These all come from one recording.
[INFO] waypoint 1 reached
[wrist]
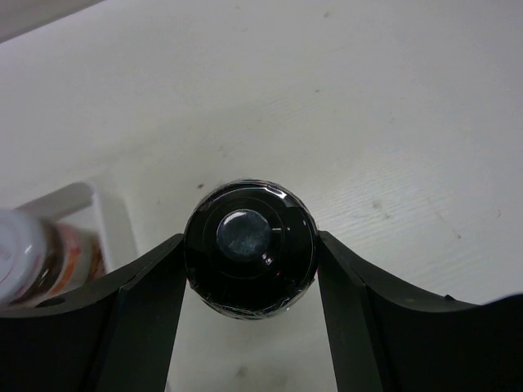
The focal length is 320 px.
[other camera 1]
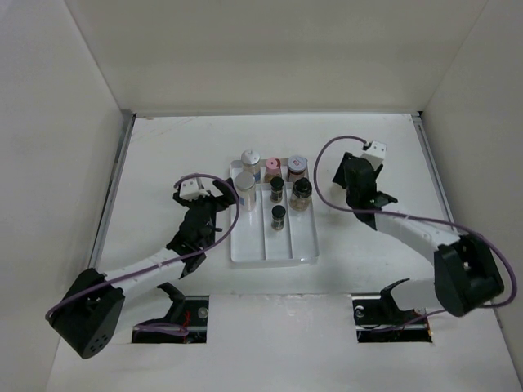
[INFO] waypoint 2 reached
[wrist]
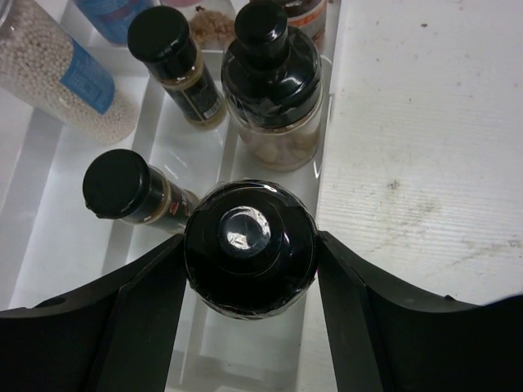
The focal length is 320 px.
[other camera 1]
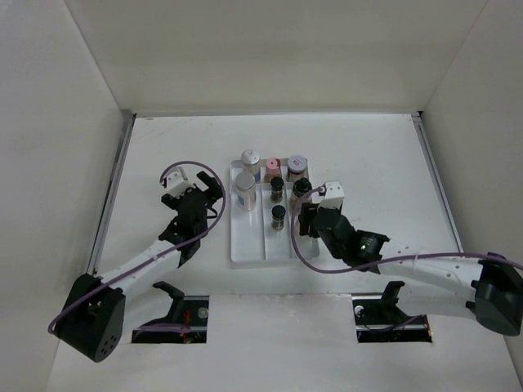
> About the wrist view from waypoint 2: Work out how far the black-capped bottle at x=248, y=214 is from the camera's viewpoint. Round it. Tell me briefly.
About 5 in.
